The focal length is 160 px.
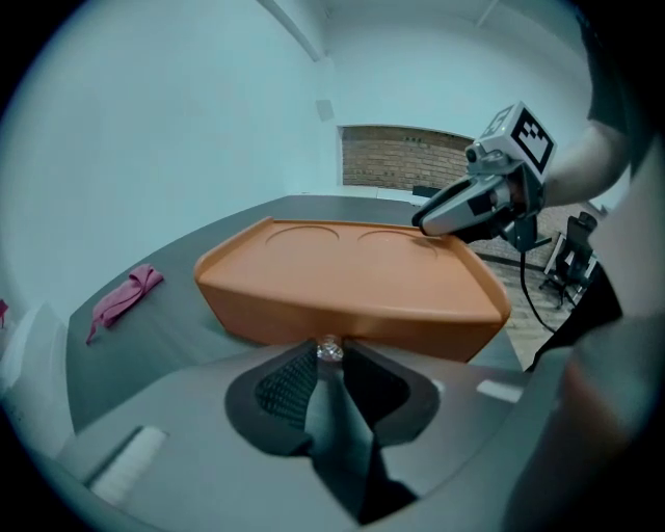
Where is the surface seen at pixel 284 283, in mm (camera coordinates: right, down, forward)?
(-36, 15, 121)

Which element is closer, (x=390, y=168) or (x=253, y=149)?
(x=253, y=149)

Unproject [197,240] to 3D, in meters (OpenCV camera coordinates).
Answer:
(-0.384, -0.070, 0.381)

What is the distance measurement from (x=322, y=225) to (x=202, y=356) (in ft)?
0.647

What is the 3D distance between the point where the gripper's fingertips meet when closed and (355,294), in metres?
0.033

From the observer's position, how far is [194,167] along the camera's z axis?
39.5cm

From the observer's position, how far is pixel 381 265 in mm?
129

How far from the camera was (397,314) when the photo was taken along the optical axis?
9.5 cm

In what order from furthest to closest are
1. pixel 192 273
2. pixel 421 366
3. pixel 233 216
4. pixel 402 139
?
pixel 402 139 > pixel 233 216 > pixel 192 273 > pixel 421 366

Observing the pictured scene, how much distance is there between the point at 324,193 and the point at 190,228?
0.788 meters

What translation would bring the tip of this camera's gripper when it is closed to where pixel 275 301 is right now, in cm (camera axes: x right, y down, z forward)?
(-4.8, -2.5, 0.4)

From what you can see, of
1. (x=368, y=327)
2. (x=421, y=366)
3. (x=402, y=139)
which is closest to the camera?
(x=421, y=366)

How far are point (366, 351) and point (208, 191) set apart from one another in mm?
701

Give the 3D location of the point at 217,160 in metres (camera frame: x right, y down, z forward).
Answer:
(-0.437, -0.407, 0.474)

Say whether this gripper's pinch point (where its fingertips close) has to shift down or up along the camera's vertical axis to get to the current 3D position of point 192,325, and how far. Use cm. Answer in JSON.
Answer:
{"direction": "down", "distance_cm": 2.2}

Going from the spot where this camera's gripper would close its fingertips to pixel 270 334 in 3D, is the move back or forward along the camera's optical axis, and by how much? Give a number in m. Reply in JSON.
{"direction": "forward", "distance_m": 0.021}

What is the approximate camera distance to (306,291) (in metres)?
0.115

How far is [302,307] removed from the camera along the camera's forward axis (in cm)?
11.0

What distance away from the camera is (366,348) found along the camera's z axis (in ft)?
0.294

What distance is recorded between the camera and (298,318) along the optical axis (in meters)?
0.116

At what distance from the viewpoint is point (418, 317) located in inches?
3.09

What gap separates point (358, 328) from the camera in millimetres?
108

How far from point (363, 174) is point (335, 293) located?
1.699m

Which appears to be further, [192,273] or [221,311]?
[192,273]

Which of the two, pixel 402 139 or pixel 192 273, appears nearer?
pixel 192 273

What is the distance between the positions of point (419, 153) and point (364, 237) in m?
1.693

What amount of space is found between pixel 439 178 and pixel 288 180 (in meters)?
1.426
